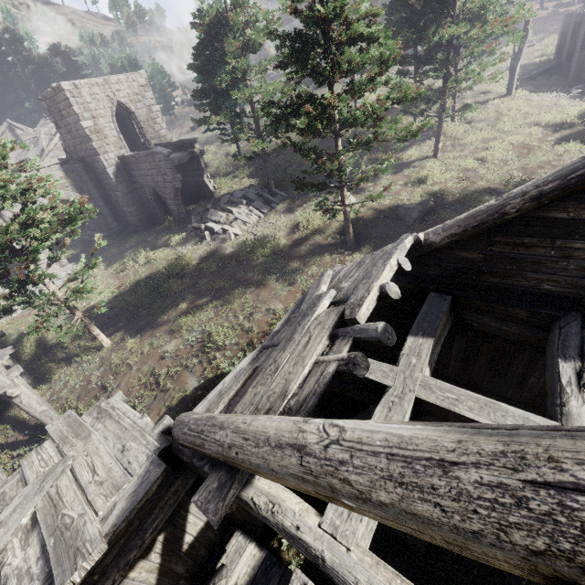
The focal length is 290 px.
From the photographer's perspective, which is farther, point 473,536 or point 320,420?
point 320,420

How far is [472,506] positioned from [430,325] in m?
4.29

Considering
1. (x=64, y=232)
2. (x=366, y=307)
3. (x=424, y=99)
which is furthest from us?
(x=424, y=99)

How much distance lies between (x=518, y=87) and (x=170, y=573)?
1405 inches

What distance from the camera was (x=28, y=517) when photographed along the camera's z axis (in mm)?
3994

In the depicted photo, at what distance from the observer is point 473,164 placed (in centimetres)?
1708

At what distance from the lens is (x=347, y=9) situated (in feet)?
29.5

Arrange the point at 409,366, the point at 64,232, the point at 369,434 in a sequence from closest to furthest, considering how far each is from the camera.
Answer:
the point at 369,434
the point at 409,366
the point at 64,232

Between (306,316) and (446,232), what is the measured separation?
284cm

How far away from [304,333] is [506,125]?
23490mm

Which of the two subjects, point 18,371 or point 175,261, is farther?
point 175,261

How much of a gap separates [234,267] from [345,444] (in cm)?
1380

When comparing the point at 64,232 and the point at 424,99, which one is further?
the point at 424,99

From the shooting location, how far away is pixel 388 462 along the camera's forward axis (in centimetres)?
133

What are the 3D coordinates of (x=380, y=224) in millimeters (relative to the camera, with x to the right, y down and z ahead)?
(4220, -3258, 13992)

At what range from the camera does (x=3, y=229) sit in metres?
8.26

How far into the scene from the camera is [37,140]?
2725 centimetres

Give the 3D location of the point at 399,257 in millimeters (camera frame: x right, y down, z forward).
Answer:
(1771, -580, 4824)

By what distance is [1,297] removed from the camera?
9.68 metres

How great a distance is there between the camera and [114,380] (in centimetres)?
1155

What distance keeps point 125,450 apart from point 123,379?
322 inches

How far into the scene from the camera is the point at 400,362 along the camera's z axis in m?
4.50

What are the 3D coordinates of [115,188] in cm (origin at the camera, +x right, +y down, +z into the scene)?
(-1302, -764, 2153)
